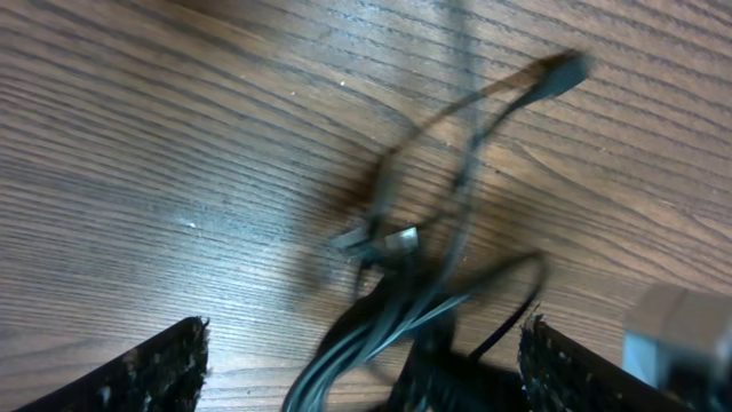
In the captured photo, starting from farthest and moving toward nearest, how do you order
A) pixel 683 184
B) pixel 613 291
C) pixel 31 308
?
pixel 613 291, pixel 683 184, pixel 31 308

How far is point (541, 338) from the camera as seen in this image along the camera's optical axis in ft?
0.28

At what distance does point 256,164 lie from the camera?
0.15 m

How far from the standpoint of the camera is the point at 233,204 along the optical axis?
0.531 ft

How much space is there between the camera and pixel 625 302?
10.07 inches

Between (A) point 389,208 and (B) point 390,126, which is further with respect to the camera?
(A) point 389,208

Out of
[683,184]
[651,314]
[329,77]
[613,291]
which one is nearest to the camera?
[651,314]

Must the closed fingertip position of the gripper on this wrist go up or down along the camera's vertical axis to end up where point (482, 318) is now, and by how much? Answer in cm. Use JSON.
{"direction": "down", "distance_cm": 3.7}

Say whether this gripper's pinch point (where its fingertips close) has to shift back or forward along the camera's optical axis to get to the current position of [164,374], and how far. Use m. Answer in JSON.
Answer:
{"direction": "back", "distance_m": 0.019}

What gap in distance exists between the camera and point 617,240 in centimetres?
22.1

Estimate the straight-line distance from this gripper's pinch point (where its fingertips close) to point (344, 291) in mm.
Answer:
106

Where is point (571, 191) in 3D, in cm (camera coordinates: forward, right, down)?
(19.4, 10.7, -0.8)

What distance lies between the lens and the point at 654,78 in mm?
169

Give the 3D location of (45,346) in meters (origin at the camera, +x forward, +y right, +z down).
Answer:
(0.182, -0.159, 0.069)

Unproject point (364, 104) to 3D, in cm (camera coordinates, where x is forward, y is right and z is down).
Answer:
(15.0, -0.1, -4.1)

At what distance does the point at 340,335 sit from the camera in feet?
0.71

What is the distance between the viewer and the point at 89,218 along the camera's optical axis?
15.3 centimetres

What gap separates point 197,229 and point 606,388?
0.16 m

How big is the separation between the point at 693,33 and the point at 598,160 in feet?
0.21

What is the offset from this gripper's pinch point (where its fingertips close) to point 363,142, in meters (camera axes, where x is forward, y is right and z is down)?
(0.063, -0.001, -0.061)

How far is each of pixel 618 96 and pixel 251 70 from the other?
0.16 metres

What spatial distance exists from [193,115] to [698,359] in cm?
17.5

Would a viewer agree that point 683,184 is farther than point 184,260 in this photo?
Yes

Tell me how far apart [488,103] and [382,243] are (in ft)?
0.27

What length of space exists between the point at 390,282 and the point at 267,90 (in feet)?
0.38

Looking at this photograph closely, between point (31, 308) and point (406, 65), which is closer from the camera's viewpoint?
point (406, 65)

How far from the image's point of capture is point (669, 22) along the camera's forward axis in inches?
6.17
